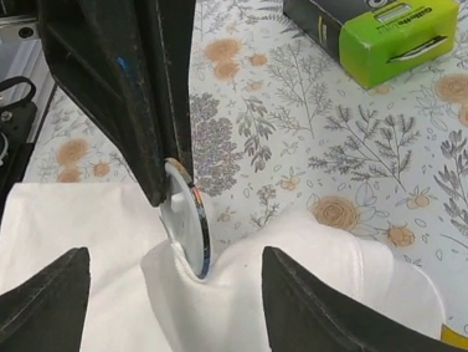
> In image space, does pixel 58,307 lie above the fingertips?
No.
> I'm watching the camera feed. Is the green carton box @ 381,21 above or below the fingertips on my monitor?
In the image, the green carton box @ 381,21 is above the fingertips.
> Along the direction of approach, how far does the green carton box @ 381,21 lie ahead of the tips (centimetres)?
34.5 cm from the fingertips.
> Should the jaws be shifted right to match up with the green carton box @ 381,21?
yes
